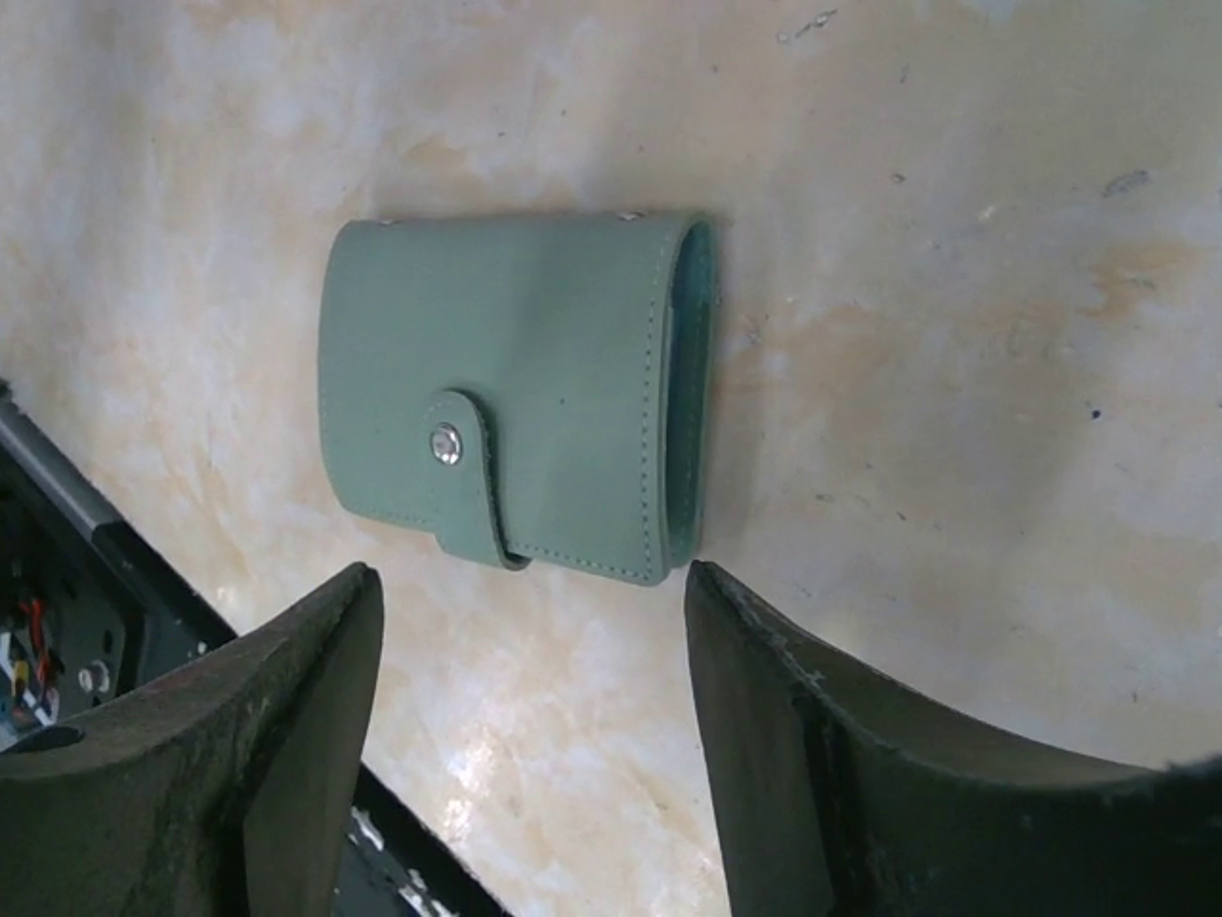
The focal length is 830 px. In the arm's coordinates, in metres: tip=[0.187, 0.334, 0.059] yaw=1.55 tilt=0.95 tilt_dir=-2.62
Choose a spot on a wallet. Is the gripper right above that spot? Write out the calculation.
Wallet: pixel (518, 325)
Spot straight below the gripper: (618, 551)
Error right in the image ≈ -0.023 m
Error up in the image ≈ 0.047 m
Image right, in the arm's axes = (cos(yaw), sin(yaw)) = (cos(1.55), sin(1.55)) = (0.021, 1.000)
Image up, in the arm's axes = (-sin(yaw), cos(yaw)) = (-1.000, 0.021)
Move = error right * image right + error up * image up = -0.023 * (0.021, 1.000) + 0.047 * (-1.000, 0.021) = (-0.047, -0.022) m
Goal = tip + move = (0.187, 0.334) + (-0.047, -0.022) = (0.140, 0.312) m
Distance to move = sqrt((-0.047)^2 + (-0.022)^2) = 0.052 m
Lined up (within 0.02 m)? 0.052 >= 0.02, so no
